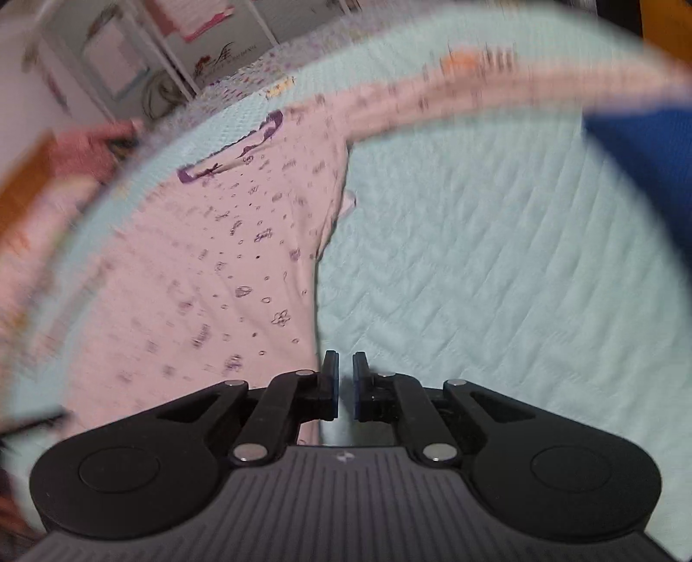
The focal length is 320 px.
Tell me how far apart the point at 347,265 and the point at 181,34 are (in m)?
2.42

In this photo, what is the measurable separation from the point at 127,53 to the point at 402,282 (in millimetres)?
2671

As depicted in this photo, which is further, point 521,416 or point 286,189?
point 286,189

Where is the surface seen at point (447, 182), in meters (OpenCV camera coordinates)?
(0.073, -0.074, 0.222)

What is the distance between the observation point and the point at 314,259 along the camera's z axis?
0.721 ft

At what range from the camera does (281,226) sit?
0.848ft

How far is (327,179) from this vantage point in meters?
0.28

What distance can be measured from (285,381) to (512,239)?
15.1 cm

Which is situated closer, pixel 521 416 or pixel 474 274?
pixel 521 416

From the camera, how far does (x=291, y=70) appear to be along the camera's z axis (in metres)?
0.70

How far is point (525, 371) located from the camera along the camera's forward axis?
5.14 inches

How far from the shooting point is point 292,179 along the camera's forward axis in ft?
1.00

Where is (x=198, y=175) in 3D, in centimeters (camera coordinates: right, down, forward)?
(-24.0, -17.1, 45.5)

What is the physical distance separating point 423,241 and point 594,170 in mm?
144

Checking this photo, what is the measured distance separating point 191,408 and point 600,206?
0.765 feet

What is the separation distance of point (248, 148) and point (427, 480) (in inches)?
18.04

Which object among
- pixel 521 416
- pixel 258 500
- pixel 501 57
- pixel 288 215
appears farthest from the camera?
pixel 501 57

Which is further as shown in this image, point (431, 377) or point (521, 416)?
point (431, 377)

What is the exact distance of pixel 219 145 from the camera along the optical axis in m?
0.53

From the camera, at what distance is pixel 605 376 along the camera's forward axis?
0.11 metres

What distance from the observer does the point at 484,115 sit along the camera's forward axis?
0.25m

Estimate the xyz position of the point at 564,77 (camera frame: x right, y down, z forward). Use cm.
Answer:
(22.9, -21.9, 23.1)

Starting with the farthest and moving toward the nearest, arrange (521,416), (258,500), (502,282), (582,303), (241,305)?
(241,305)
(502,282)
(582,303)
(521,416)
(258,500)
